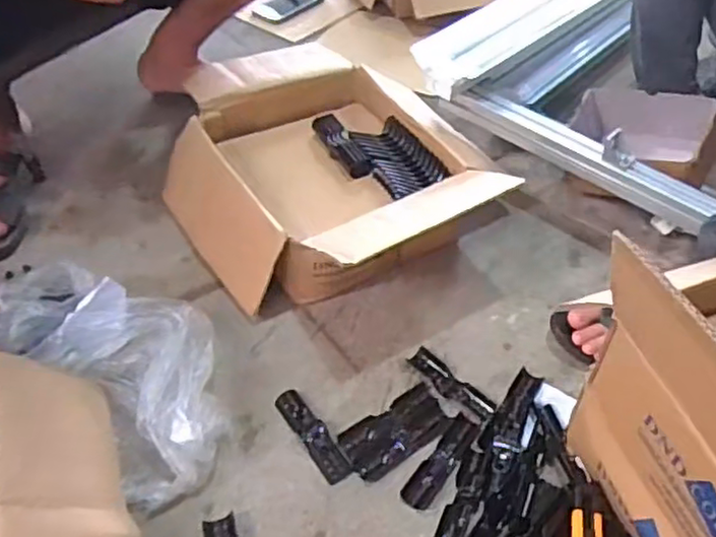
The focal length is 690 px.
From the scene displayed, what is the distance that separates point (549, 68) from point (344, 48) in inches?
16.75

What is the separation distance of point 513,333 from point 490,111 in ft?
1.222

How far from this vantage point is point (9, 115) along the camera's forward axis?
1.091 meters

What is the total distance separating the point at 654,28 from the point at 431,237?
46.8cm

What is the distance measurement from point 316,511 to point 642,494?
344mm

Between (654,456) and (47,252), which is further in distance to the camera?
(47,252)

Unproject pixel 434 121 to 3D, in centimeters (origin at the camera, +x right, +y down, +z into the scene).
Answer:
(12.3, -23.5, 108.8)

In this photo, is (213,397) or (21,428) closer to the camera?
(21,428)

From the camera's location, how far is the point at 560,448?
0.789 metres

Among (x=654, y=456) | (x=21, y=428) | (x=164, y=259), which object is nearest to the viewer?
(x=654, y=456)

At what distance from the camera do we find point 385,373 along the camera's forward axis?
2.896ft

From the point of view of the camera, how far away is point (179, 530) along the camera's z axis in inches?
29.40

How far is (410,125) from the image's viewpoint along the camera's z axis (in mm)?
1031

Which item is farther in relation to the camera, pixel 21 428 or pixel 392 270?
pixel 392 270

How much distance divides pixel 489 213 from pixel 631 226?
233 mm

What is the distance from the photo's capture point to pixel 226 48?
146.8 centimetres

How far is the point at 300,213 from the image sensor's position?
3.234 feet

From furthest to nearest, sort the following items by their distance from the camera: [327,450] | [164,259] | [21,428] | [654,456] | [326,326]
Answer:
[164,259] → [326,326] → [327,450] → [21,428] → [654,456]

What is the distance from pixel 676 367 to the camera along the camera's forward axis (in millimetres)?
512

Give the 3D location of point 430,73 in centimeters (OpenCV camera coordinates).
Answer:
(11.1, -29.6, 103.5)

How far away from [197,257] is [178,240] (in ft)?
0.153

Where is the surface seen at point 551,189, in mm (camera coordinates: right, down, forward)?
(331, -135, 1139)

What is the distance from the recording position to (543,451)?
78.3 centimetres
